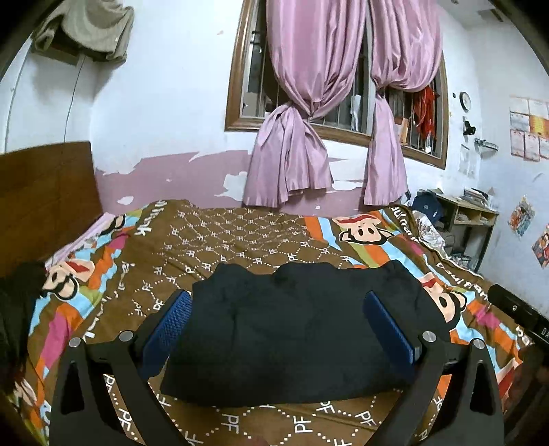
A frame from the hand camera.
Say the depth of the bed near <219, 232>. No need to be exact.
=> about 84 cm
